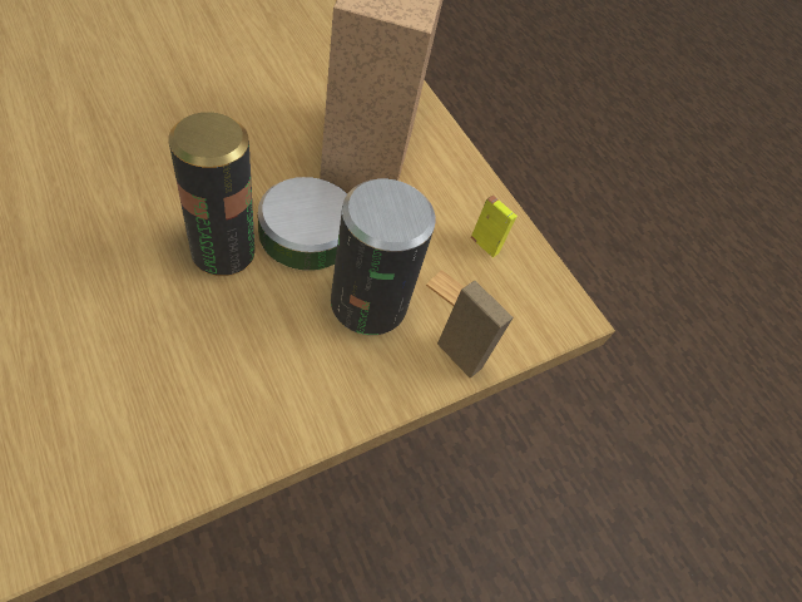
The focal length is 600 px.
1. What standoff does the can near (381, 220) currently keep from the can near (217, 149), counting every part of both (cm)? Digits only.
7.4
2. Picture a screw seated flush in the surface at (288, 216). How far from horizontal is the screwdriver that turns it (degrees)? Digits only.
90
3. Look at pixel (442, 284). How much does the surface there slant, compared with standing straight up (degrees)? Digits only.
90
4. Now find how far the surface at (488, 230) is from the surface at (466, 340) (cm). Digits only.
13.1
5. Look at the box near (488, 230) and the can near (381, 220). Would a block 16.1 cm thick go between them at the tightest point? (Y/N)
N
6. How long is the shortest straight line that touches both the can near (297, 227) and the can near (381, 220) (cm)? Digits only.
1.5
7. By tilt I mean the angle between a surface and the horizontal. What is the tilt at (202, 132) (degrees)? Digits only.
0
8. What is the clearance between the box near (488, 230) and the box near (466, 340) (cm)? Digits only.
10.0
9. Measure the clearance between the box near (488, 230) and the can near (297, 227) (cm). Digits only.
11.3
